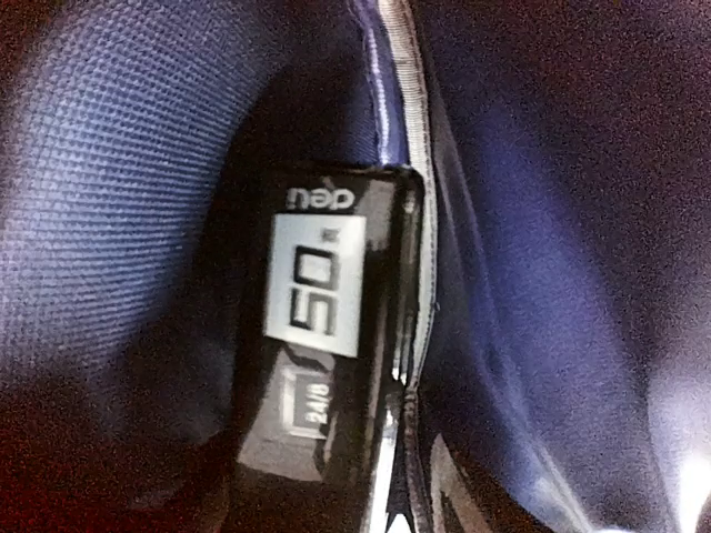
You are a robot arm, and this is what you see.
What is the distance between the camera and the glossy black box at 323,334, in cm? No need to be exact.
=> Around 7 centimeters.
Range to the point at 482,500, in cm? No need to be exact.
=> Around 6 centimeters.
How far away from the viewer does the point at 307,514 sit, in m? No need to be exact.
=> Around 0.07 meters.
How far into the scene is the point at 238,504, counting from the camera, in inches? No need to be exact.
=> Around 3 inches.
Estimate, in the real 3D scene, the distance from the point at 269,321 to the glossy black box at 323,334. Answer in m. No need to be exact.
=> Around 0.01 meters.
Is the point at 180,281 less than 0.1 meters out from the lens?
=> Yes.
